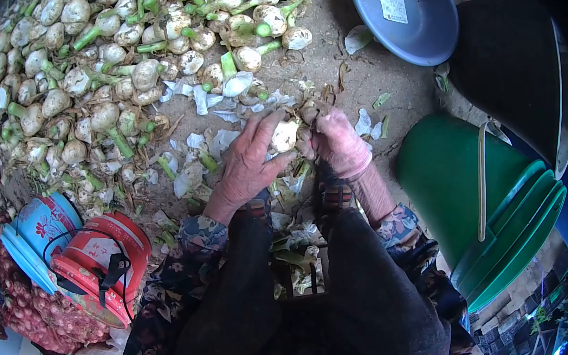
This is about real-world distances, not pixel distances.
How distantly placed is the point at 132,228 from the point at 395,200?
0.701 metres

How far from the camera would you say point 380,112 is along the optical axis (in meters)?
0.401

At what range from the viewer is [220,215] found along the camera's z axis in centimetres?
27.9

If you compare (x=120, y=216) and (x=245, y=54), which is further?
(x=120, y=216)

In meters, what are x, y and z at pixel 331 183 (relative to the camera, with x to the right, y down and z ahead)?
(0.096, 0.011, 0.429)

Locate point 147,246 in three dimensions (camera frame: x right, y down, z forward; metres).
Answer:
(-0.373, 0.184, 0.486)

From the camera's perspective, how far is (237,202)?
27.8cm

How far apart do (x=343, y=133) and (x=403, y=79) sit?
0.250 m

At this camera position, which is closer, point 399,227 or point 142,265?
point 399,227

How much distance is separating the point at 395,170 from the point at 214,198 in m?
0.421

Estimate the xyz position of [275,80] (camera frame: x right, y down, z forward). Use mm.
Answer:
(-14, -173, 360)

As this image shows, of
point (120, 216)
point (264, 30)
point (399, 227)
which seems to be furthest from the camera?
point (120, 216)

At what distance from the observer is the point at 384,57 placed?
1.110 feet

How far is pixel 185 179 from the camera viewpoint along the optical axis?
0.406 metres

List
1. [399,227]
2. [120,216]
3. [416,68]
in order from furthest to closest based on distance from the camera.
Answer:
1. [120,216]
2. [416,68]
3. [399,227]

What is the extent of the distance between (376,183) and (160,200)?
1.511ft

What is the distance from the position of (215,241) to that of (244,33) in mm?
295

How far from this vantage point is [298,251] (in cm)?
55.7

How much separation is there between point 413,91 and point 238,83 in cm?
35.6

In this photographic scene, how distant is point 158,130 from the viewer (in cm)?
33.2

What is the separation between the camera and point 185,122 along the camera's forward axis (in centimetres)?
37.9

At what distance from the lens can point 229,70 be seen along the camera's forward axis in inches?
11.81

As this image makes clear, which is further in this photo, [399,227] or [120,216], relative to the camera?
[120,216]
